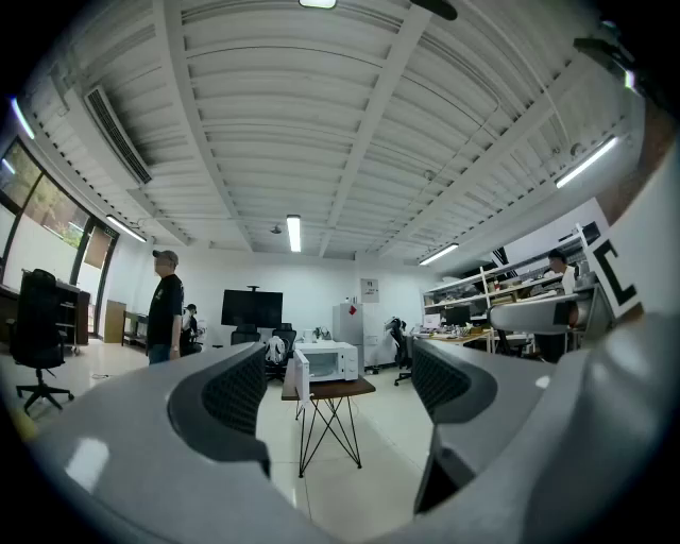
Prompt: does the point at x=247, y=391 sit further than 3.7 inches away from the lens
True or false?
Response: false

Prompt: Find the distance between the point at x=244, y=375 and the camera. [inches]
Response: 2.1 inches

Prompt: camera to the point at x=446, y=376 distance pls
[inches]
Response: 1.9 inches

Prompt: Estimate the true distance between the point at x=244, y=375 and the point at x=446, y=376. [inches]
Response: 3.3 inches

